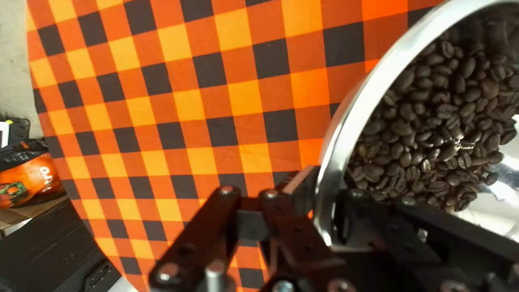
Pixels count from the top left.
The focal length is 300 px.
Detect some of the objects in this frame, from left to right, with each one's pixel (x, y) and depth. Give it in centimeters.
1. orange black bag: [28, 170], 140.0 cm
2. orange checkered tablecloth: [145, 108], 42.8 cm

